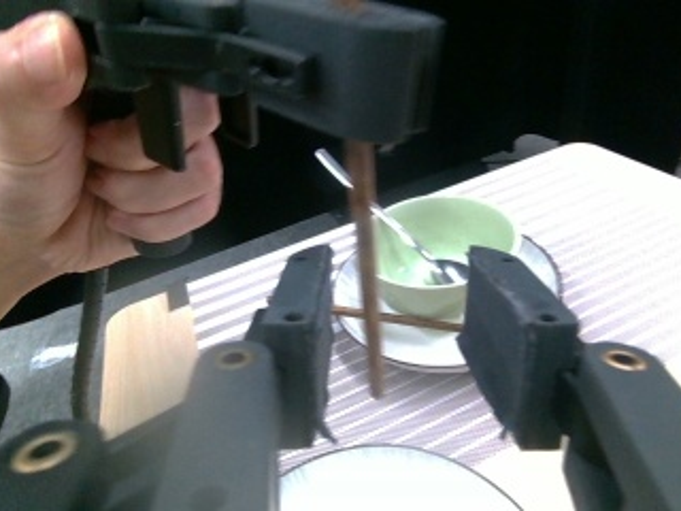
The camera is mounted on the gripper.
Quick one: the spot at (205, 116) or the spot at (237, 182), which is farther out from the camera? spot at (237, 182)
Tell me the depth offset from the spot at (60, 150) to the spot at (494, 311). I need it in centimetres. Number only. -8.1
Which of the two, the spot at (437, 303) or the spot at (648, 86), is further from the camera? spot at (648, 86)
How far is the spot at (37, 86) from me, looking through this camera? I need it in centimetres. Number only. 13.2
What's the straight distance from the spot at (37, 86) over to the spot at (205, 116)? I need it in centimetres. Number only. 5.3
